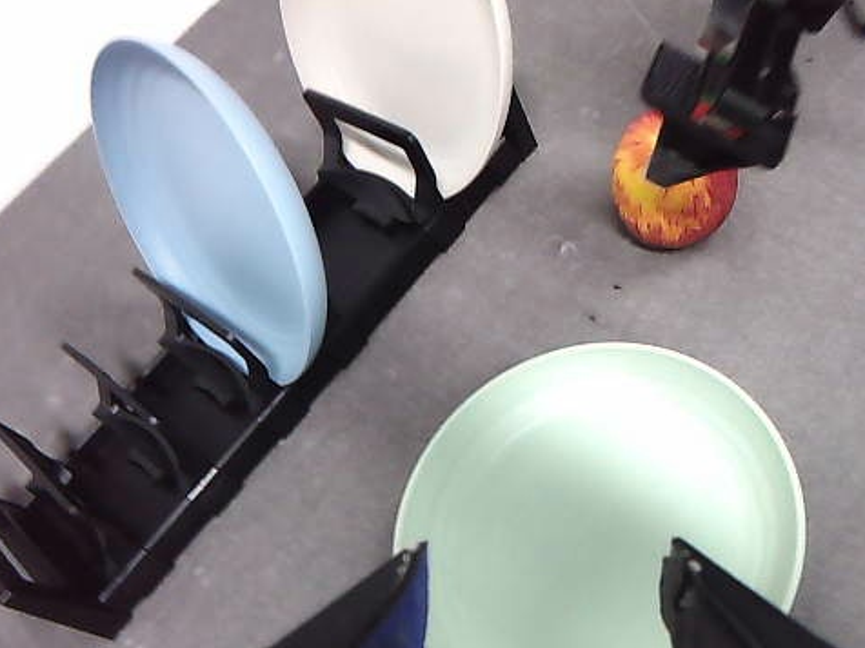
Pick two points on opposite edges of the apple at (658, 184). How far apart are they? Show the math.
True size ≈ 7.0 cm
Edges: (616, 152), (716, 228)
Size in pixels = √((716 − 616)² + (228 − 152)²) = 126 px
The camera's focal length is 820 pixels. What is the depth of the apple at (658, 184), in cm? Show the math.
Depth = focal length × true size / size in pixels = 820 × 7.0 / 126 = 45.6 cm
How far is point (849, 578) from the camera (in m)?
0.374
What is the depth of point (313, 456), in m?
0.489
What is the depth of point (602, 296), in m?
0.485
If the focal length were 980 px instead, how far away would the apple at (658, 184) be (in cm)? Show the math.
Depth = focal length × true size / size in pixels = 980 × 7.0 / 126 = 54.4 cm
